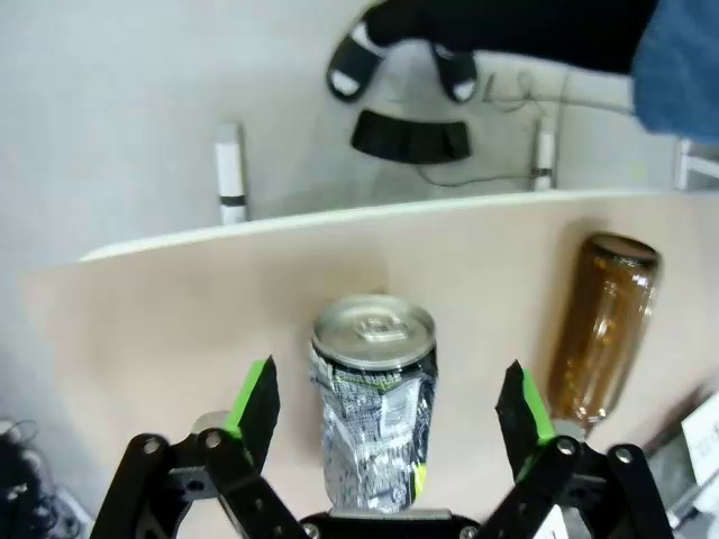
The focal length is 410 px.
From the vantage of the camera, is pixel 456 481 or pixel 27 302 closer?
pixel 27 302

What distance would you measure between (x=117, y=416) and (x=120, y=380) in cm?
2.4

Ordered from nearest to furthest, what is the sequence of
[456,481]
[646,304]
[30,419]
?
[646,304], [456,481], [30,419]

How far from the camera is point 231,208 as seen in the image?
3.407ft

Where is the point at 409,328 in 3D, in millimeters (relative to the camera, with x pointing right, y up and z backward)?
(20, -21, -159)

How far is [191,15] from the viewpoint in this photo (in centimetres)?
80.4

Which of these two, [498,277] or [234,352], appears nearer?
[234,352]

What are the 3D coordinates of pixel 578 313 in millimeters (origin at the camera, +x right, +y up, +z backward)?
(131, -23, -220)

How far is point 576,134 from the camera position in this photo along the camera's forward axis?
1.294 meters

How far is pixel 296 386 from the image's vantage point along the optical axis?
0.197 metres

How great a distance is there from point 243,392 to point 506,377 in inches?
3.62

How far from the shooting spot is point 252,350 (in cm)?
18.2

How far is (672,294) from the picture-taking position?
0.289 m

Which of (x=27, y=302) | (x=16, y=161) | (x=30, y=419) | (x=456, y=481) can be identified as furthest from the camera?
(x=30, y=419)

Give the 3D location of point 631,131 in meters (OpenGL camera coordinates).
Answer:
(1.152, 0.607, -1.377)

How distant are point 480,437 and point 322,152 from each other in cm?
93.5

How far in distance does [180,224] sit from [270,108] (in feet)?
1.266

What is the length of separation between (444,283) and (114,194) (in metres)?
1.014

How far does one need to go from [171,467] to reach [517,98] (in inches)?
53.96

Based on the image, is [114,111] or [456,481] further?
[114,111]

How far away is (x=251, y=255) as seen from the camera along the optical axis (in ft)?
0.544

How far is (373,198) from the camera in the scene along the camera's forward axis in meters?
1.160

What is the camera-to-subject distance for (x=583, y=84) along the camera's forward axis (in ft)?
4.012
